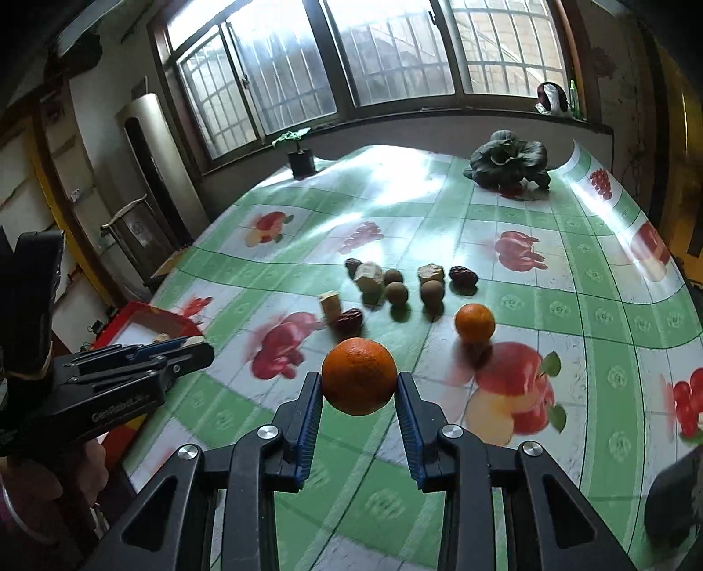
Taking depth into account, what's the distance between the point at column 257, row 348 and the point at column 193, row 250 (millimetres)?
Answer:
341 mm.
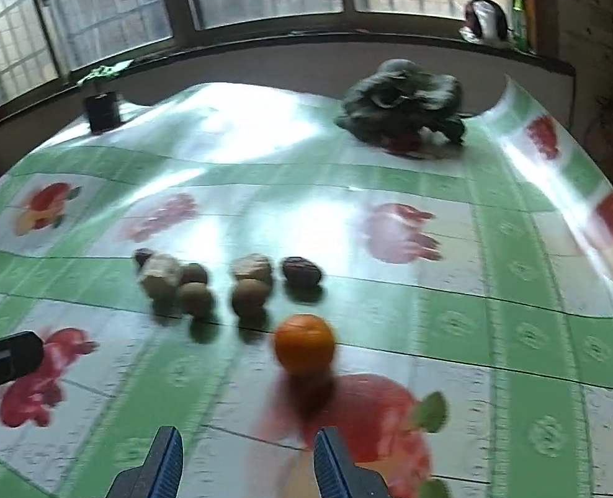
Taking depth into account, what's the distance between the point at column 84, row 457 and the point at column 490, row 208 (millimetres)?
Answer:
374 mm.
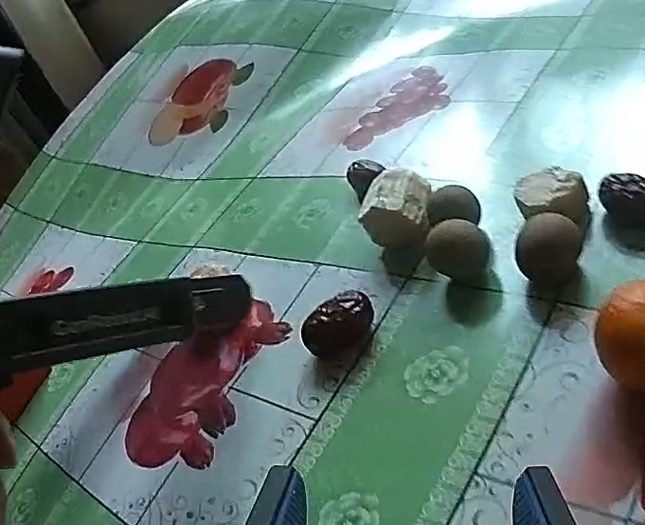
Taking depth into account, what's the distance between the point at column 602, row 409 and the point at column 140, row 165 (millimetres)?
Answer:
380 mm.
